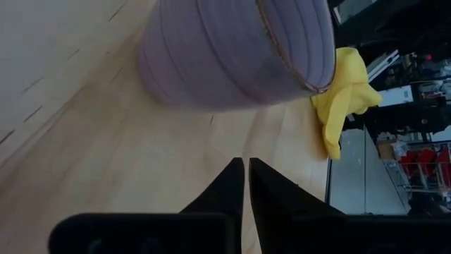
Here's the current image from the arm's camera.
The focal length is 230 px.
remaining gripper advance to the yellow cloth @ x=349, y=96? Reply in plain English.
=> About 24.7 cm.
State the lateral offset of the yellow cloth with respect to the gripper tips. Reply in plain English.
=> That's 17.6 cm to the right.
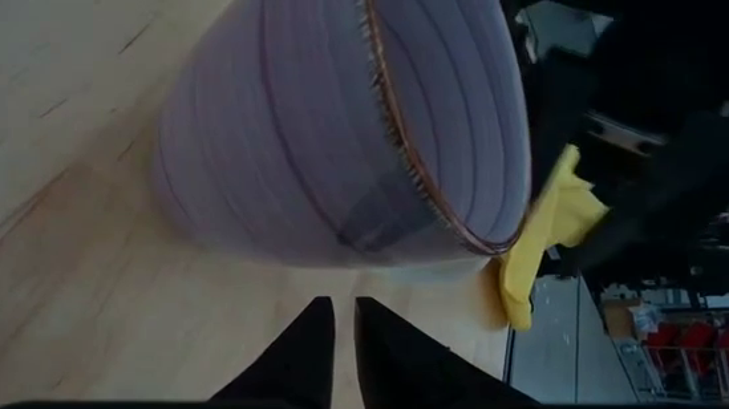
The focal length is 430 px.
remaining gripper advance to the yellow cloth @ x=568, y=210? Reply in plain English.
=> About 25.0 cm.
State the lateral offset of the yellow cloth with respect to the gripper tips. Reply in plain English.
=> That's 20.7 cm to the right.
